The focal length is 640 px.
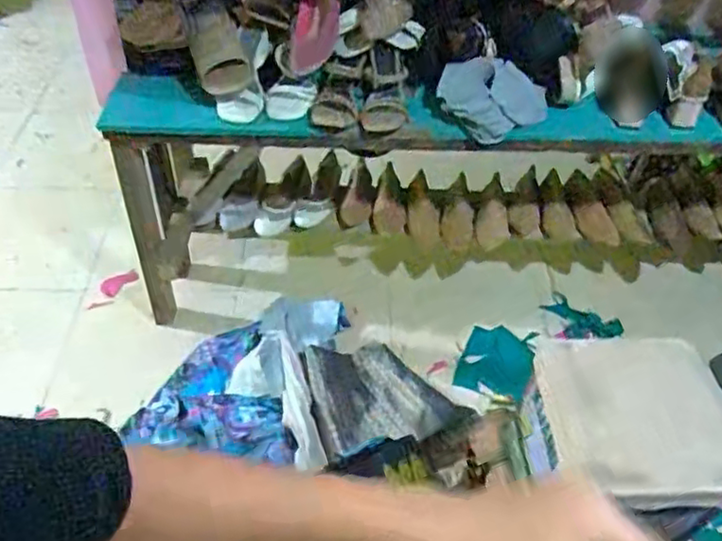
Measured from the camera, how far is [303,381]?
148.6 cm

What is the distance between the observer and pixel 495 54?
3.879 feet

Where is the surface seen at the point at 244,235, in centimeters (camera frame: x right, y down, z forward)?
(-32.2, -9.8, 177.2)

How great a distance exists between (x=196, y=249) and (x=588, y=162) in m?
1.034

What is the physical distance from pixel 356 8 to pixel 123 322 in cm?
98.5

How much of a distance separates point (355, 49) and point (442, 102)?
20.4cm

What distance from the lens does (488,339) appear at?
160.2 centimetres

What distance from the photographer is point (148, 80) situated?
116.2 cm

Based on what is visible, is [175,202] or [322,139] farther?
[175,202]

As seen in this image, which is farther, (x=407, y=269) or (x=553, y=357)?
(x=407, y=269)

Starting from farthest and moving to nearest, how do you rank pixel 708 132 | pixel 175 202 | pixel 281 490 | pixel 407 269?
pixel 407 269
pixel 175 202
pixel 708 132
pixel 281 490

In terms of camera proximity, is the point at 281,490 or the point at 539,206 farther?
the point at 539,206

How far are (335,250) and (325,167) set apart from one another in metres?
0.290

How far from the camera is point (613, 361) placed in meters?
0.933

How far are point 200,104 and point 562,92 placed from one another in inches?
25.74

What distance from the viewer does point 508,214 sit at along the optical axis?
64.10 inches

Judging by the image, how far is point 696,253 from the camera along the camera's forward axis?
1.591m

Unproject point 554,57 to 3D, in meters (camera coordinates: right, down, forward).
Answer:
(0.355, -0.391, 1.166)

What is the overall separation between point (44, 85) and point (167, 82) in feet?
3.685

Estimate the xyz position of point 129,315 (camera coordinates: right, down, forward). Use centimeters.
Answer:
(-59.4, 11.5, 164.4)

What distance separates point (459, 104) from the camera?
1.139 m

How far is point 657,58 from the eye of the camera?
3.494 ft

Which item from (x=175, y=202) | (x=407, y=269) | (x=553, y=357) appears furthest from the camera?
(x=407, y=269)
